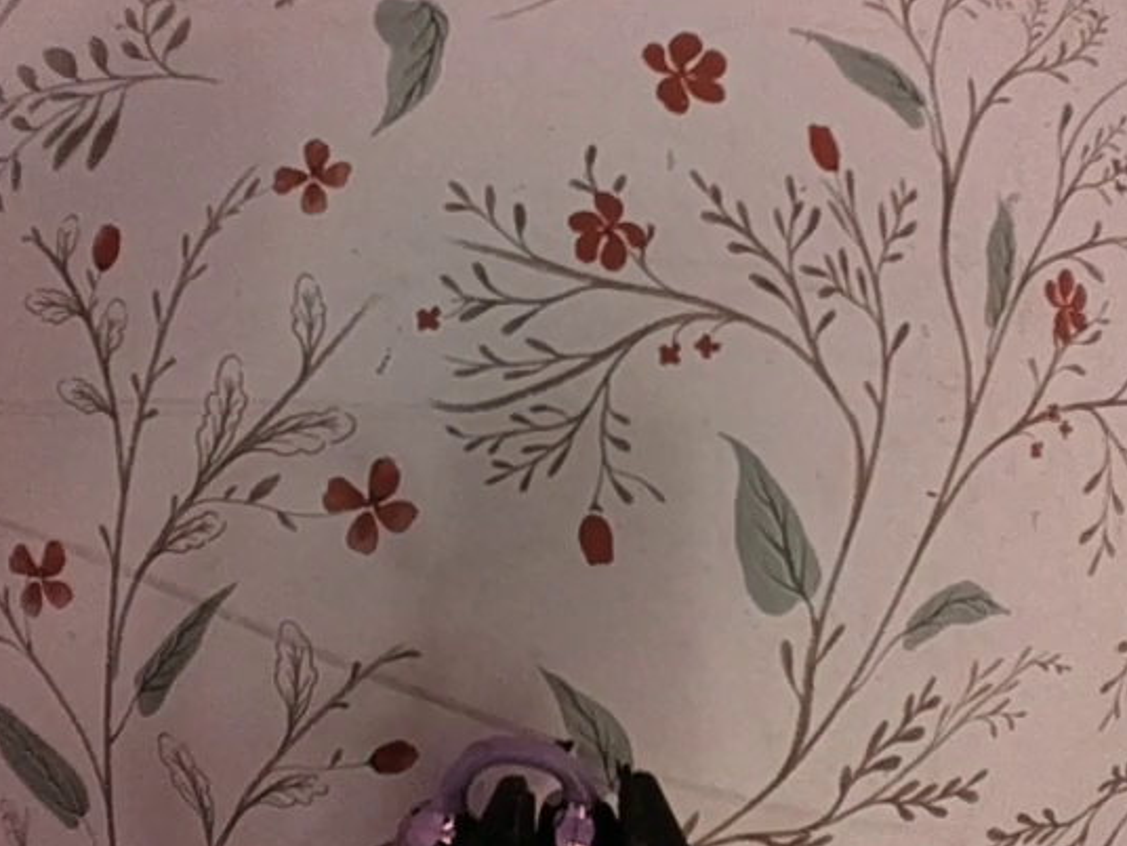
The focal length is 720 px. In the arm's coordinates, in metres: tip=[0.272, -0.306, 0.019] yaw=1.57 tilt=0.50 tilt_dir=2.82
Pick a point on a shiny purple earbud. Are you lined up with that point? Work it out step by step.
Shiny purple earbud: at (577, 826)
Spot straight below the gripper: (558, 753)
Gap right in the picture ≈ -0.003 m
Gap up in the picture ≈ 0.004 m
Picture right, in the arm's axes = (cos(yaw), sin(yaw)) = (cos(1.57), sin(1.57)) = (0.001, 1.000)
Picture up, in the arm's axes = (-sin(yaw), cos(yaw)) = (-1.000, 0.001)
Move = gap right × picture right + gap up × picture up = -0.003 × (0.001, 1.000) + 0.004 × (-1.000, 0.001) = (-0.004, -0.003) m
Goal = tip + move = (0.272, -0.306) + (-0.004, -0.003) = (0.268, -0.309) m
Length of the move = √((-0.004)² + (-0.003)²) = 0.005 m
Lined up (within 0.02 m)? 0.005 < 0.02, so yes
